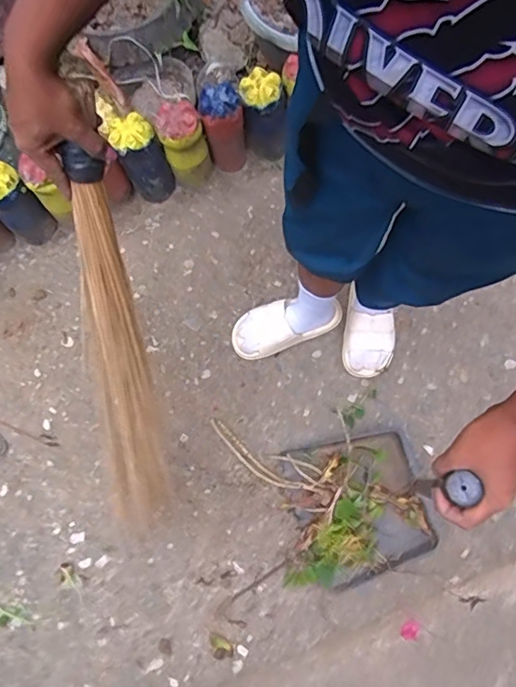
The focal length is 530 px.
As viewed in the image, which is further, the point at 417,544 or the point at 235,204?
the point at 235,204

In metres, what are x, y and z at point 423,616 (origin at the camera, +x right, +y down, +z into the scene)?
(0.341, 0.563, 1.087)

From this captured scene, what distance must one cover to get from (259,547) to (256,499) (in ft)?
0.303

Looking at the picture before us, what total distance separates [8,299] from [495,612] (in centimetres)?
124.9

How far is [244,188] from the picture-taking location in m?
1.227

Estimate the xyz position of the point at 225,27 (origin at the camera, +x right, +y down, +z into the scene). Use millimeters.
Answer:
(-75, -736, 1228)

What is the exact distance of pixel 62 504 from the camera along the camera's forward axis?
1078mm

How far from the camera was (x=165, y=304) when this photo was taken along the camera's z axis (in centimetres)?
117.2

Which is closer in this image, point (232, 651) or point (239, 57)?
point (232, 651)

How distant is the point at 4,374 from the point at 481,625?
113.8 centimetres

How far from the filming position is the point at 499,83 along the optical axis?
0.236m

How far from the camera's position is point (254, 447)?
3.585 ft

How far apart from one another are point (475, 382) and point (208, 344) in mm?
575

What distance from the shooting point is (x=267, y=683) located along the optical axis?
1092 mm

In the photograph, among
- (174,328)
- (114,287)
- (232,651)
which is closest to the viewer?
(114,287)

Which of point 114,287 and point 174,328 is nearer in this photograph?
point 114,287

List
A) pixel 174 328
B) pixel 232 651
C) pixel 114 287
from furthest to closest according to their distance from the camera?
pixel 174 328 > pixel 232 651 > pixel 114 287

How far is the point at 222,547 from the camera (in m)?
1.054

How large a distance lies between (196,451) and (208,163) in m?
0.636

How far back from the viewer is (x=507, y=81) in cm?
23.3

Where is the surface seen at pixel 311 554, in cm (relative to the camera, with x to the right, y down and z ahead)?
(10.3, 40.6, 101.6)

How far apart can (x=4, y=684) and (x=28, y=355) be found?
0.642 meters

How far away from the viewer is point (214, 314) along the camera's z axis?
3.821 ft
